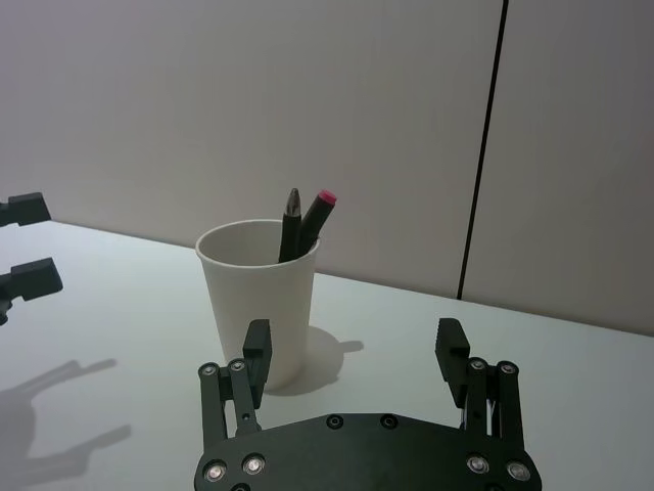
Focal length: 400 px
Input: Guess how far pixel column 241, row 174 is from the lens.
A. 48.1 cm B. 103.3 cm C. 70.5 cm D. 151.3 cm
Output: A. 48.1 cm
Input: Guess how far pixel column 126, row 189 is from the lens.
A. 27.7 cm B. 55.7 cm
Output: B. 55.7 cm
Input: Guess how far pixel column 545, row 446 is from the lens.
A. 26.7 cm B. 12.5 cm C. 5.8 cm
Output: A. 26.7 cm
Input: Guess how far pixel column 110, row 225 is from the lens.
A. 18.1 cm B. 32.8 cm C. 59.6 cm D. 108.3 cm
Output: C. 59.6 cm
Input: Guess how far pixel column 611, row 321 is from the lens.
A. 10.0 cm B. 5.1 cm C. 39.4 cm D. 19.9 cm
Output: C. 39.4 cm
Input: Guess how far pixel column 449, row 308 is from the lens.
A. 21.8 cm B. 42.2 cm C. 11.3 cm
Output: B. 42.2 cm
